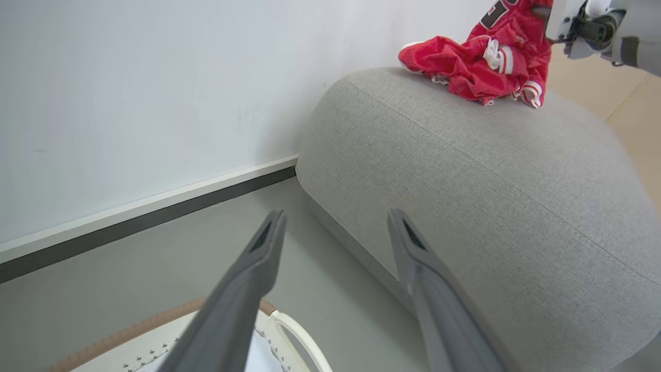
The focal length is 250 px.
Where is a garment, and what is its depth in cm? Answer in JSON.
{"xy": [492, 67], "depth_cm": 37.4}
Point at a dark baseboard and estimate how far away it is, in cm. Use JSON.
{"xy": [63, 251], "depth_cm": 38.0}
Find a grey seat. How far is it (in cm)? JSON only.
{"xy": [508, 176], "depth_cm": 29.8}
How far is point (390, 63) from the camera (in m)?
0.703
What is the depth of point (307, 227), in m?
0.589
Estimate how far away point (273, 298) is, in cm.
44.5
